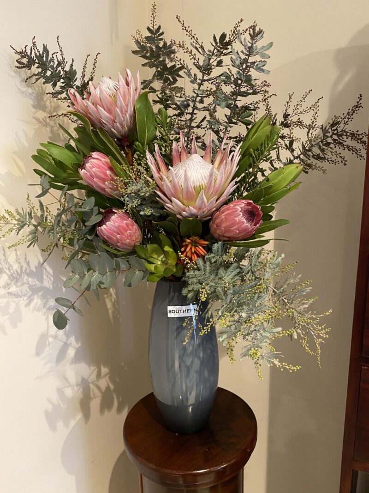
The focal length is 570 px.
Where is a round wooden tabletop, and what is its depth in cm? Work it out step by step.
Location: (191, 449)
Endpoints: (126, 449), (256, 438)
Span in the image = √((256 - 126)² + (449 - 438)²) = 130 px
Actual span ≈ 31.3 cm
Distance = focal length · actual span / span in the image = 570 · 31.3 / 130 = 137.2 cm
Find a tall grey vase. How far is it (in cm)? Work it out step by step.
Location: (181, 360)
Endpoints: (170, 282), (191, 433)
Span in the image = √((191 - 170)² + (433 - 282)²) = 152 px
Actual span ≈ 35.7 cm
Distance = focal length · actual span / span in the image = 570 · 35.7 / 152 = 133.9 cm
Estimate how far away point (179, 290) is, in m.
1.336
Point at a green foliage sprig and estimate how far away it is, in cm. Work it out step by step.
Location: (255, 303)
Endpoints: (198, 260), (320, 352)
Span in the image = √((320 - 198)² + (352 - 260)²) = 153 px
Actual span ≈ 32.4 cm
Distance = focal length · actual span / span in the image = 570 · 32.4 / 153 = 120.7 cm
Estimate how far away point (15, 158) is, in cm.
138.4
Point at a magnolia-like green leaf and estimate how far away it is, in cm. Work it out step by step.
Location: (145, 119)
Endpoints: (142, 93), (146, 145)
Span in the image = √((146 - 142)² + (145 - 93)²) = 52 px
Actual span ≈ 11.2 cm
Distance = focal length · actual span / span in the image = 570 · 11.2 / 52 = 122.8 cm
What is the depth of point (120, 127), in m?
1.231
